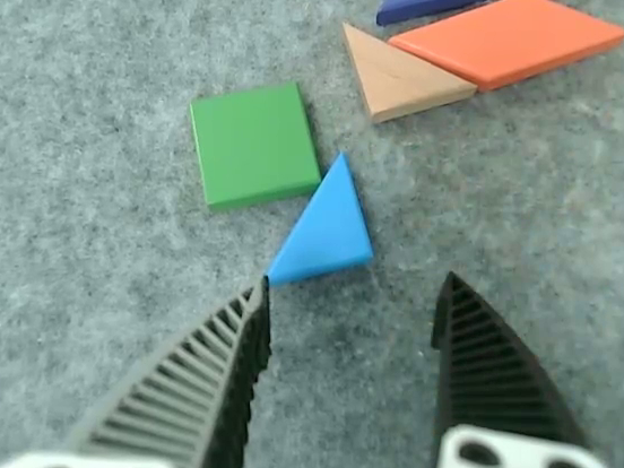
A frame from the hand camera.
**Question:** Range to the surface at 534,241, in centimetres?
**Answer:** The camera is 14.7 centimetres from the surface at 534,241.

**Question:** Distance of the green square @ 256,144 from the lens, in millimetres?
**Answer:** 140 millimetres or so.

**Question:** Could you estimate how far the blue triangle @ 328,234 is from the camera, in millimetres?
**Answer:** Estimated at 132 millimetres.

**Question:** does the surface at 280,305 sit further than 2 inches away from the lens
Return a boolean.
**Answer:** true

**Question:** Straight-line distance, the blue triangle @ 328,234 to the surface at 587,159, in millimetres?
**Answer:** ~83 millimetres

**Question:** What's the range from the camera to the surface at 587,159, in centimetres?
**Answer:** I'd say 15.3 centimetres.

